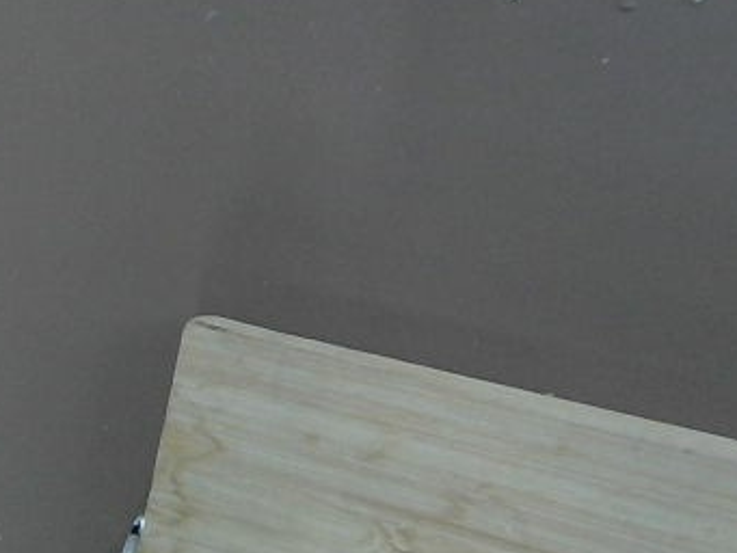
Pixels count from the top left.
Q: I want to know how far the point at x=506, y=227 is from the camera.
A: Looks like 289 mm.
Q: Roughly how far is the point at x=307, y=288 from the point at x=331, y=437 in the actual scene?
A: About 48 mm.
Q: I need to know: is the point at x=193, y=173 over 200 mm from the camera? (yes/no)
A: yes
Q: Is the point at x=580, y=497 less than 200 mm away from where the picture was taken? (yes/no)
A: no
